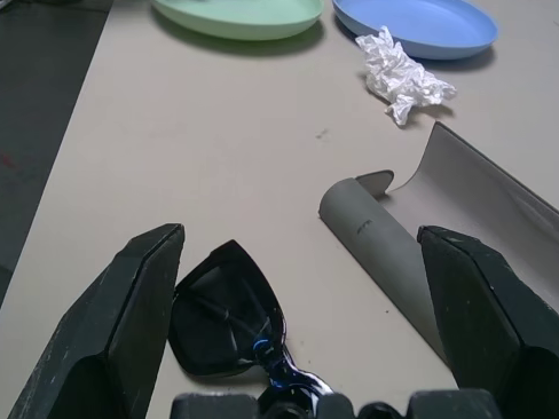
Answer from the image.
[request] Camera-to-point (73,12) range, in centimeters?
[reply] About 183.1cm
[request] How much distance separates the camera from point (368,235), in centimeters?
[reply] About 25.1cm
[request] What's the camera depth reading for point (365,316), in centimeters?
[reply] About 23.5cm
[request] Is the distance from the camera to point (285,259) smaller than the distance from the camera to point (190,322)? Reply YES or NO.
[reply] NO
